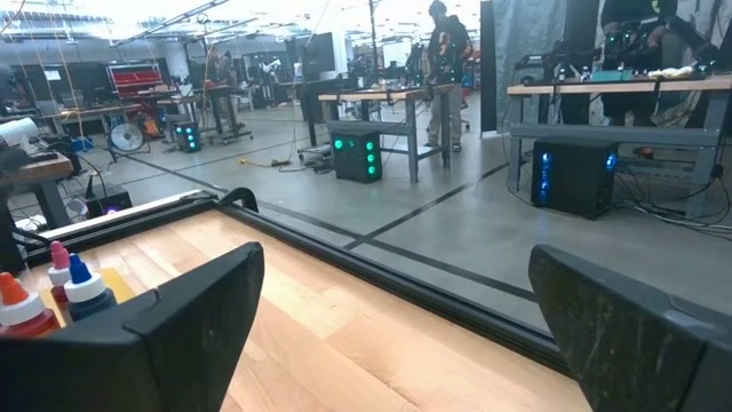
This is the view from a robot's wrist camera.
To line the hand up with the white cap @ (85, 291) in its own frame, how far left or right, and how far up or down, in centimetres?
left: 25.5, down: 12.6
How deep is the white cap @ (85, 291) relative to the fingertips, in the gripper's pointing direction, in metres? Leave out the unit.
0.177
